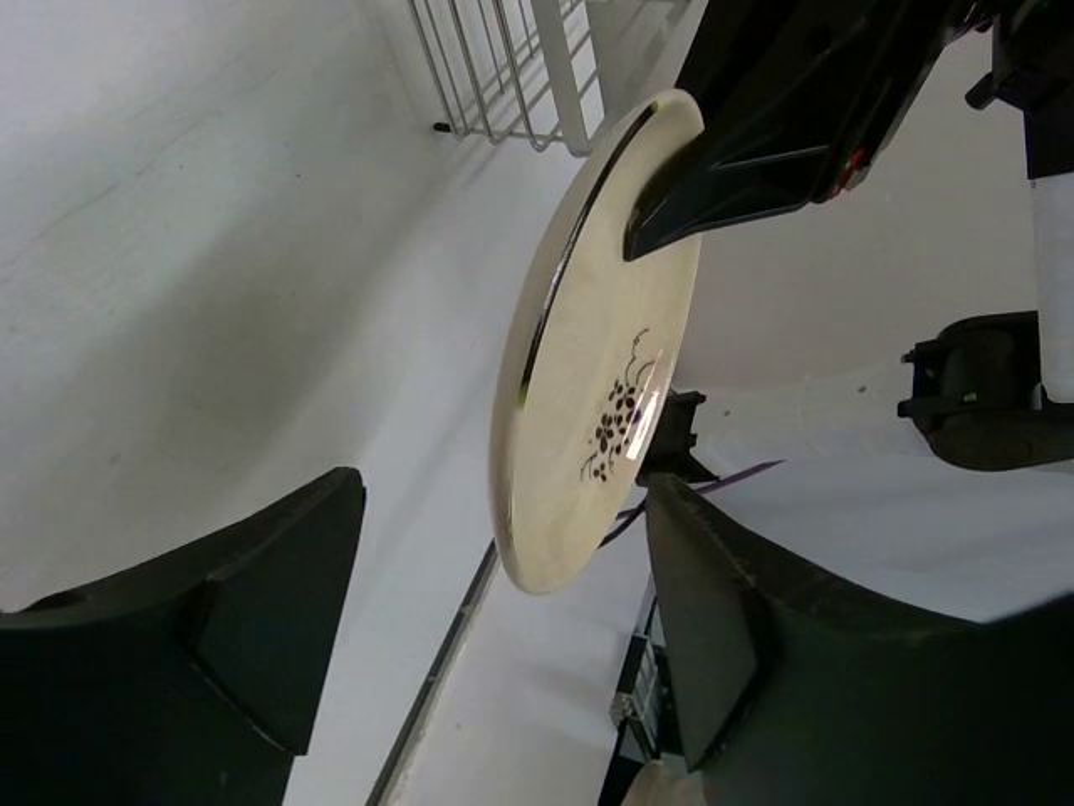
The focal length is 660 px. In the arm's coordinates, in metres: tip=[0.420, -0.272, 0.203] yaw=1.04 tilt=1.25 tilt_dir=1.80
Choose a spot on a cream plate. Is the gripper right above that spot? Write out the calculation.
Cream plate: at (598, 326)
Where the gripper would land: (500, 483)
Offset right in the picture ≈ 0.079 m
Offset up in the picture ≈ 0.033 m
Picture right, in the arm's axes = (cos(yaw), sin(yaw)) = (cos(1.04), sin(1.04)) = (0.506, 0.862)
Picture up, in the arm's axes = (-sin(yaw), cos(yaw)) = (-0.862, 0.506)
Move = offset right × picture right + offset up × picture up = 0.079 × (0.506, 0.862) + 0.033 × (-0.862, 0.506) = (0.012, 0.085) m
Target = tip + move = (0.420, -0.272) + (0.012, 0.085) = (0.432, -0.187) m
Length of the move = √(0.012² + 0.085²) = 0.086 m
Lined up (within 0.02 m)? 0.086 ≥ 0.02, so no
